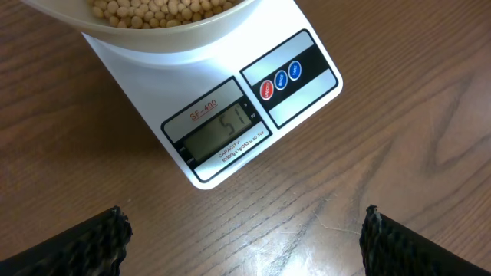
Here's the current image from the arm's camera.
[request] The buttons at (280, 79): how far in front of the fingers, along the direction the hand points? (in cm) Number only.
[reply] 13.3
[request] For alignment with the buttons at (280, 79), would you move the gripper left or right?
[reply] right
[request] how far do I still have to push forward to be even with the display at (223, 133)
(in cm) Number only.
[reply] 10.4
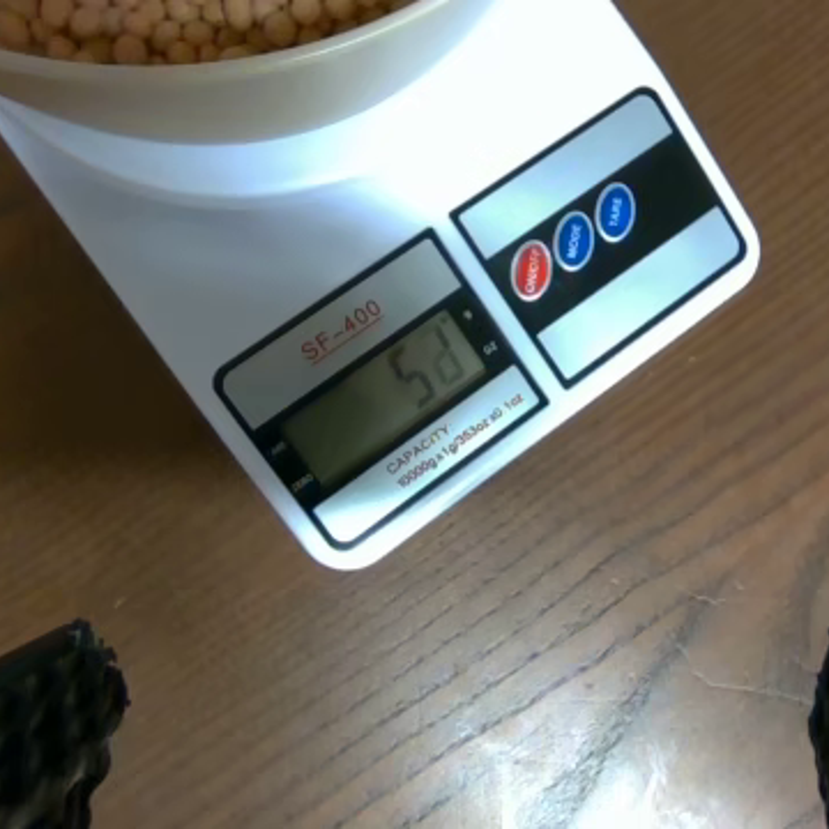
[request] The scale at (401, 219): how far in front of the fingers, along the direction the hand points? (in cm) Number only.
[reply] 12.4
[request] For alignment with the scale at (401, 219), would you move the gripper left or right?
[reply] left
